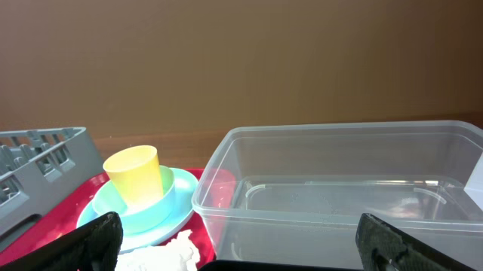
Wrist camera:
Can you tell if the cup is to the left of your hand? (yes/no) yes
In the camera image, which side of the hand is the blue plate seen at (158, 233) on: right or left? left
Is the cup down or up from the blue plate seen at (158, 233) as it appears in the image? up
